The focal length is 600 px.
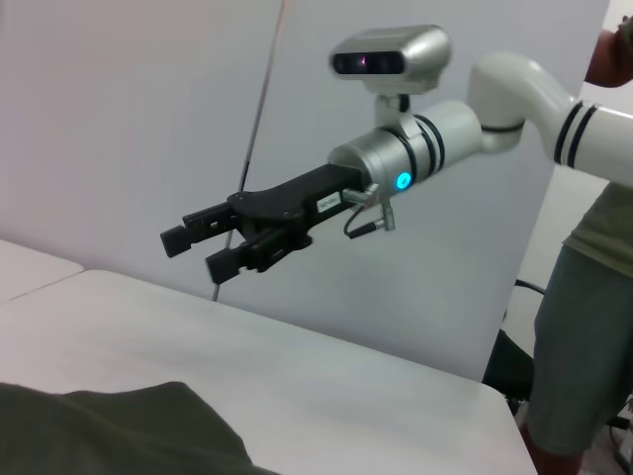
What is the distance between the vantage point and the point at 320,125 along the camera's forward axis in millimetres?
777

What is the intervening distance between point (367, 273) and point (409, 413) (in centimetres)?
21.6

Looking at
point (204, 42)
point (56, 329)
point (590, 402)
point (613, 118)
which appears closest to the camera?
point (613, 118)

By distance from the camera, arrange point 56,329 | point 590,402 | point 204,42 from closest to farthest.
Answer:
point 56,329
point 204,42
point 590,402

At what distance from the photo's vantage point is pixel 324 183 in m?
0.483

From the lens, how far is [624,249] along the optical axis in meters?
0.997

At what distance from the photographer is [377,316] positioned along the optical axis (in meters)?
0.814

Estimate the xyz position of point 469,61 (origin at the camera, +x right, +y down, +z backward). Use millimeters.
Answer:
(195, -219, -742)

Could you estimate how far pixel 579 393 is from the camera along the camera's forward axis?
1.098 m

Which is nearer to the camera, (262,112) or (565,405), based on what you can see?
(262,112)

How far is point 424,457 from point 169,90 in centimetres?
54.5

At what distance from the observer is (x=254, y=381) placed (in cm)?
62.1

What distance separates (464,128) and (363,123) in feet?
0.835

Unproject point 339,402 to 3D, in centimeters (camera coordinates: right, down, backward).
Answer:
(3.1, 16.7, -62.5)

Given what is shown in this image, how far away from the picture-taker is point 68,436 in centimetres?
43.2

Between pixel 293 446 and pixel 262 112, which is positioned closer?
pixel 293 446

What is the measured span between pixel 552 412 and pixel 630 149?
79.2cm

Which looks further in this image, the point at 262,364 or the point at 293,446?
the point at 262,364

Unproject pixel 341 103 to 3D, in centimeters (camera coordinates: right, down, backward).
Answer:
(4.1, -17.6, -76.9)

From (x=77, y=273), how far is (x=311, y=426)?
1.353 feet

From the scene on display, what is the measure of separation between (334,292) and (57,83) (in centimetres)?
46.5

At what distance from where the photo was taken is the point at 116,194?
832mm

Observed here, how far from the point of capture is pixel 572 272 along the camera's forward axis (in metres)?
1.098
